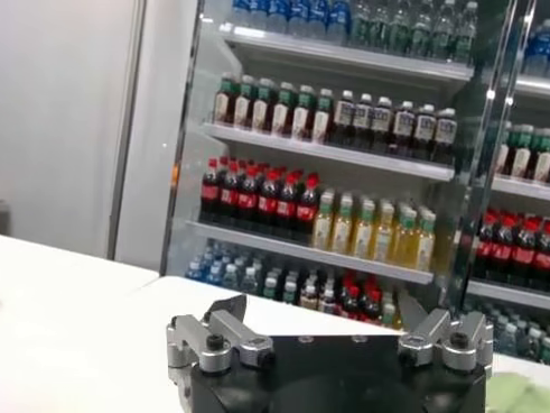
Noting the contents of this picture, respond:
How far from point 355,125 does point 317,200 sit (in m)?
0.294

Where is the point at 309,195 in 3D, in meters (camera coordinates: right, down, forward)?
(0.126, -0.037, 1.306)

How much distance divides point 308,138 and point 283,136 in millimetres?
88

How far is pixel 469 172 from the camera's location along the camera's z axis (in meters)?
1.095

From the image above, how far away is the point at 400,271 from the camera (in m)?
1.226

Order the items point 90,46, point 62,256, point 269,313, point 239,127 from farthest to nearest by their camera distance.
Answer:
point 90,46, point 239,127, point 62,256, point 269,313

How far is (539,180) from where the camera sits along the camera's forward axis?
3.886 feet

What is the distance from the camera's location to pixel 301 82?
1556 millimetres

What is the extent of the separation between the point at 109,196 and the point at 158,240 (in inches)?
14.39

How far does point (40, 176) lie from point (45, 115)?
33.9 centimetres

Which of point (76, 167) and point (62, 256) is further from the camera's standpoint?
point (76, 167)

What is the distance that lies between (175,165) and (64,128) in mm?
1174

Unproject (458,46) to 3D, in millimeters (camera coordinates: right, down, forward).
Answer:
(632, -547, 1225)

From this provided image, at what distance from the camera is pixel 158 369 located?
15.27 inches

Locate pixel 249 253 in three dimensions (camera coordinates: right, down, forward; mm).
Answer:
(-103, 194, 1553)

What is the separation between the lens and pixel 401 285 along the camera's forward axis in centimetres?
144.9

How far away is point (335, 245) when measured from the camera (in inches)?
50.92

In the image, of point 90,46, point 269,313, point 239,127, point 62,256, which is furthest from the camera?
point 90,46

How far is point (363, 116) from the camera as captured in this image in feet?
4.163

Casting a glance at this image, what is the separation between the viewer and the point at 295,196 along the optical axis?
1.318 meters

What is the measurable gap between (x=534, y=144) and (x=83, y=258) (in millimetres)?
1360

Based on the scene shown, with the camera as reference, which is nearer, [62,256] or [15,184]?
[62,256]

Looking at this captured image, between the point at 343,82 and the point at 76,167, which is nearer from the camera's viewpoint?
the point at 343,82
